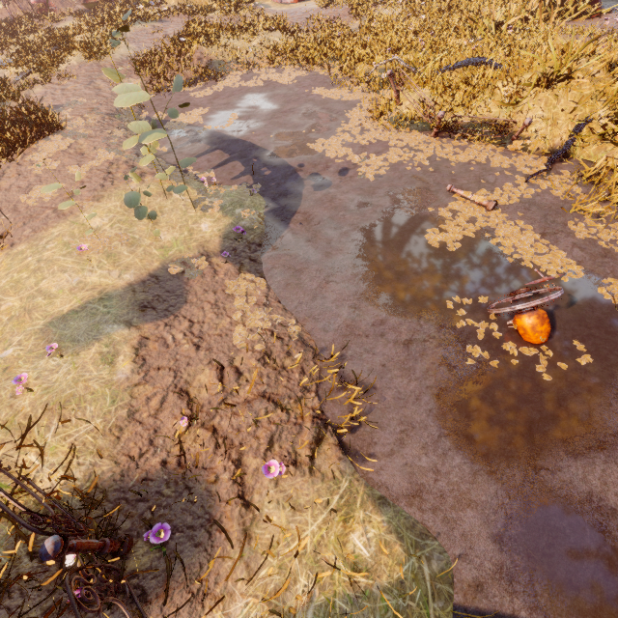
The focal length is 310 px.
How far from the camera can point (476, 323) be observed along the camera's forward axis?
509 centimetres

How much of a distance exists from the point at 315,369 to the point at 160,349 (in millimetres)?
2403

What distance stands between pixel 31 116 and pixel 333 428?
12126 millimetres

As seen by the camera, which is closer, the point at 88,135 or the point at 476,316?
the point at 476,316

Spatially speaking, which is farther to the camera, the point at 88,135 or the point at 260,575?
the point at 88,135

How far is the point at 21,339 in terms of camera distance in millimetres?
4633

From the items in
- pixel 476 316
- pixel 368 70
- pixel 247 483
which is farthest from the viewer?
pixel 368 70

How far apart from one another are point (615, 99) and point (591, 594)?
34.0ft

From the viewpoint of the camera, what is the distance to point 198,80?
12.1 metres

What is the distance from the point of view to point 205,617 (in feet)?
9.15

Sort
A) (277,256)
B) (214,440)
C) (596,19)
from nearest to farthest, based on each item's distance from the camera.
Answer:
(214,440)
(277,256)
(596,19)

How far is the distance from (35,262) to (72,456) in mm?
4037

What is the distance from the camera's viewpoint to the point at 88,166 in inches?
303

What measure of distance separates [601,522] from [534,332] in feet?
7.77

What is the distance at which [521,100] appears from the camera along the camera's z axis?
802 cm

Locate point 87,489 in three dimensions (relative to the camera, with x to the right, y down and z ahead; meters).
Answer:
(-2.56, 2.08, 3.58)

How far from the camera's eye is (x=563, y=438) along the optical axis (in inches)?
157

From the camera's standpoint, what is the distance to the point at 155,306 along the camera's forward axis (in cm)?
529

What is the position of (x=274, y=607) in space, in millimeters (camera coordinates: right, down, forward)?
(-311, 2711, 2803)

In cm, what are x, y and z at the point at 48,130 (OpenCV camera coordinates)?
(-738, -505, 876)

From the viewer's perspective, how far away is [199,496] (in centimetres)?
369

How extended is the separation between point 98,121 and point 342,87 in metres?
8.25
